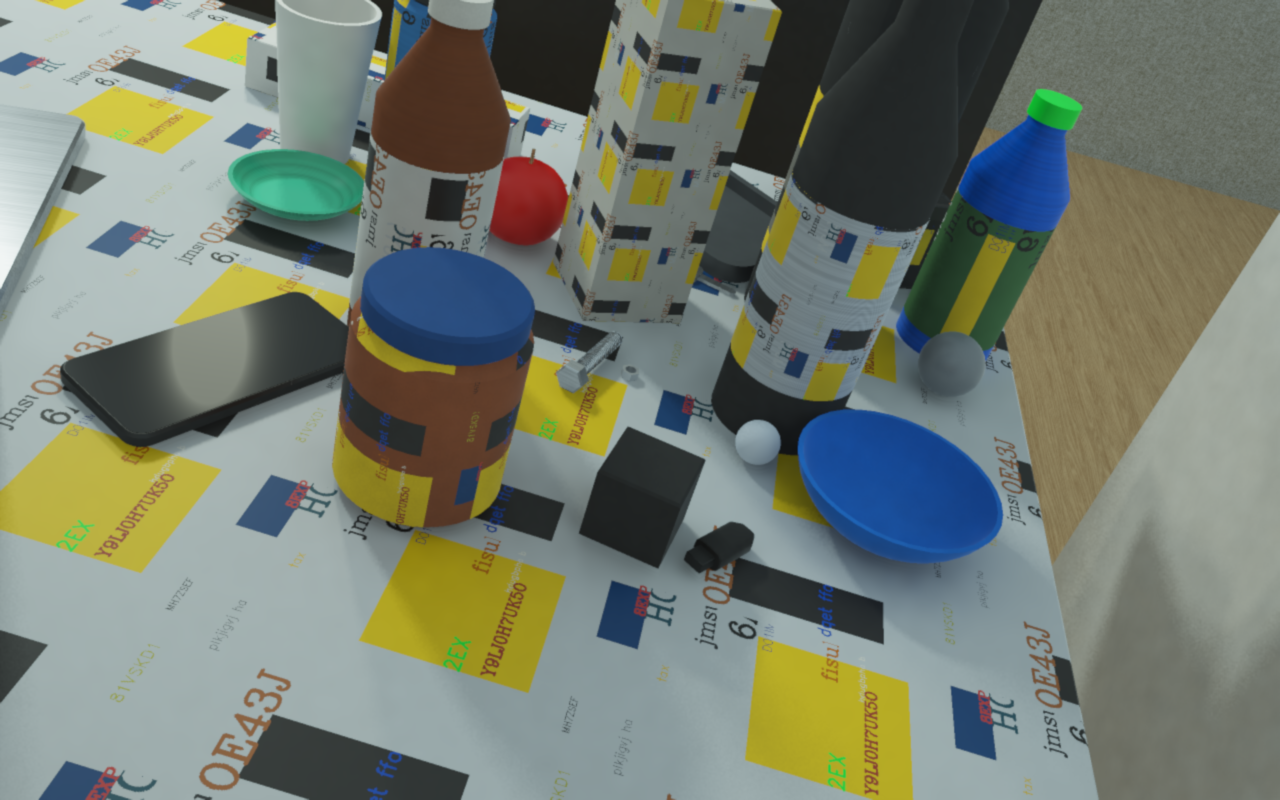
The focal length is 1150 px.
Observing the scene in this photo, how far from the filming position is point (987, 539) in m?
0.587

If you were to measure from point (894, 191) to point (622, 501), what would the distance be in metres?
0.202

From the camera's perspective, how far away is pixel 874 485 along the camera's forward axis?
649 millimetres

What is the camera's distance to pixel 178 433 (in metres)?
0.542

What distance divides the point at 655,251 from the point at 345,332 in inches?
7.60

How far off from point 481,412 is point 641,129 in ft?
0.740

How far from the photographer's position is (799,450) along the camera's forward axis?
0.608 metres

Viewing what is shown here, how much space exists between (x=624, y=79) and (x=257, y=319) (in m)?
0.245

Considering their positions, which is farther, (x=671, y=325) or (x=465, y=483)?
(x=671, y=325)

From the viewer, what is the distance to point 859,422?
65.5 centimetres

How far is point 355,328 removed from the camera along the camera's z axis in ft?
1.618

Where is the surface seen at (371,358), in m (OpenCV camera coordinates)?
(-0.114, -0.018, 0.485)

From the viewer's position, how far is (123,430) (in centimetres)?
52.8

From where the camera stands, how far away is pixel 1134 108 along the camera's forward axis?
3281mm

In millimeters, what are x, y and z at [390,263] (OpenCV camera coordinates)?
(-110, -60, 506)

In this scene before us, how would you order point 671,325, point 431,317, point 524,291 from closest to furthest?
1. point 431,317
2. point 524,291
3. point 671,325

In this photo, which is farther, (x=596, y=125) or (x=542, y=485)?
(x=596, y=125)

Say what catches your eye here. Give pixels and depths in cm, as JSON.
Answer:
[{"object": "block", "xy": [641, 496], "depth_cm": 53.5}, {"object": "bowl", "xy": [897, 487], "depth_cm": 65.3}]
